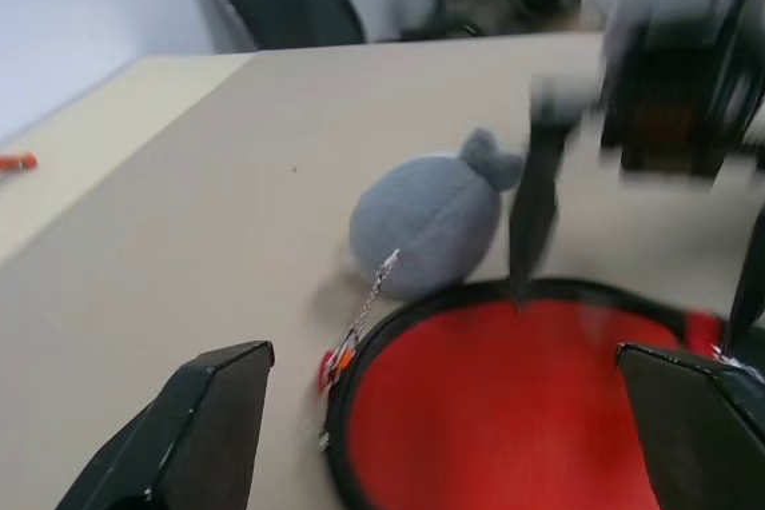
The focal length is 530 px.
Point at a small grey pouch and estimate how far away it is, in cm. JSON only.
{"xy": [430, 218], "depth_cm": 26.7}
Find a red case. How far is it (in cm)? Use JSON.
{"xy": [510, 433], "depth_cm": 21.8}
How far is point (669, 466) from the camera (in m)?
0.085
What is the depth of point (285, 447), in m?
0.238
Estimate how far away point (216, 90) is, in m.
0.619
